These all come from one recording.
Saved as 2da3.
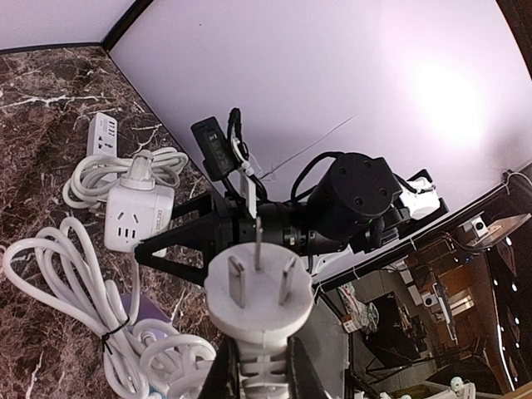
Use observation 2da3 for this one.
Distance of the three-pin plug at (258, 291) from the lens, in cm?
8.0 cm
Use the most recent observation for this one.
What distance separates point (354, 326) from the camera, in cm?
92.8 cm
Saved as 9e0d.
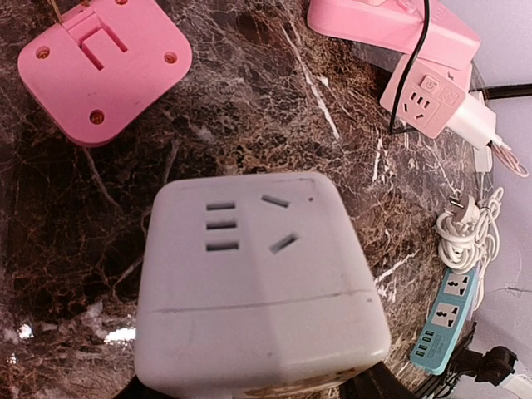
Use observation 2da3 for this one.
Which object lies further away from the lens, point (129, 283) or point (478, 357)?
point (478, 357)
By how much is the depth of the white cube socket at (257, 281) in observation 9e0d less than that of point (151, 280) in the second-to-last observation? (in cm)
38.0 cm
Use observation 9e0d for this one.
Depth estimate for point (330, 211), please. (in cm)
7.2 cm
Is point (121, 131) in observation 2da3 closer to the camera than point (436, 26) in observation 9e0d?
no
